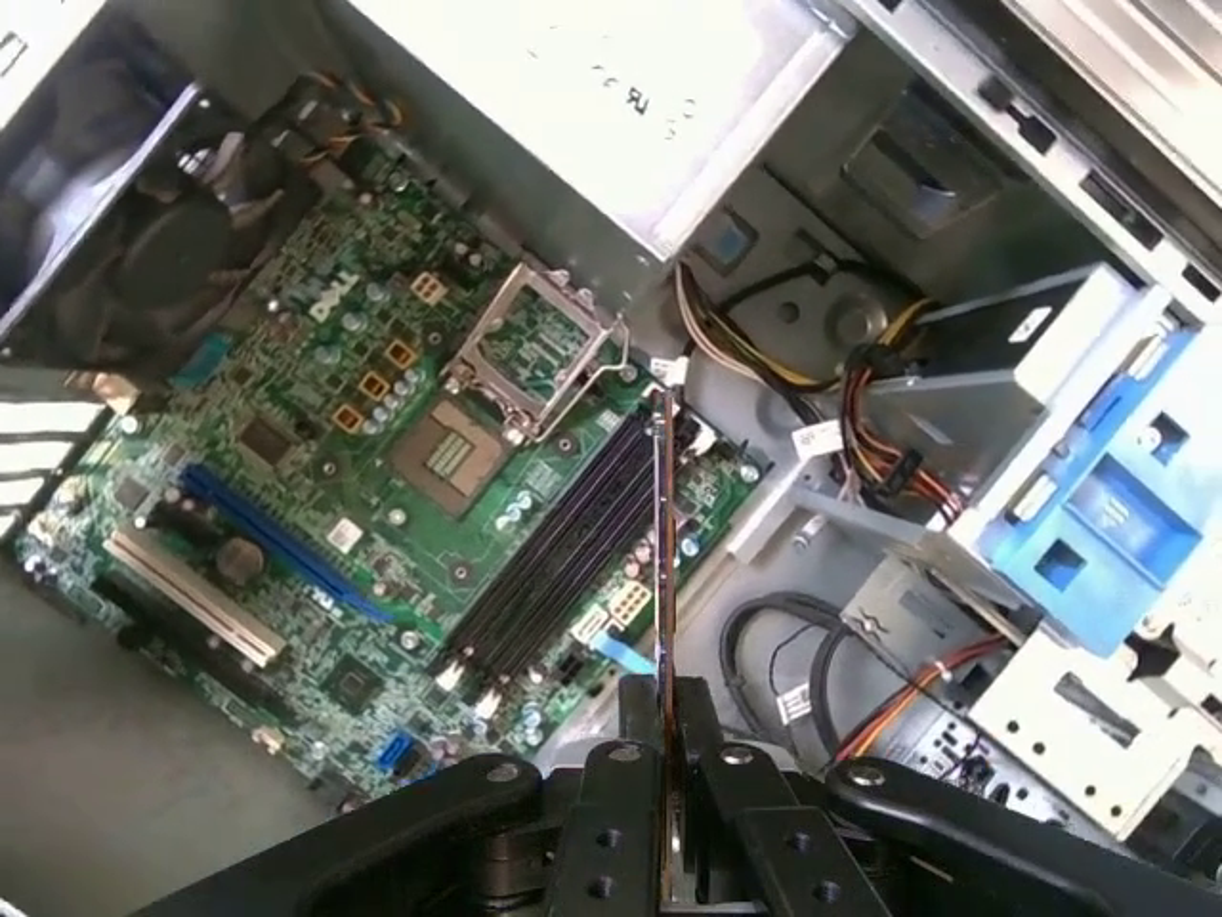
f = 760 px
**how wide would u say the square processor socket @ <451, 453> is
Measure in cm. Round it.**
~4cm

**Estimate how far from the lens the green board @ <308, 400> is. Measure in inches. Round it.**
~13in

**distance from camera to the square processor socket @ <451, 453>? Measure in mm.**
~339mm

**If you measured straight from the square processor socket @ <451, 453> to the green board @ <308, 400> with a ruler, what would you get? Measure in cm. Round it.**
~7cm

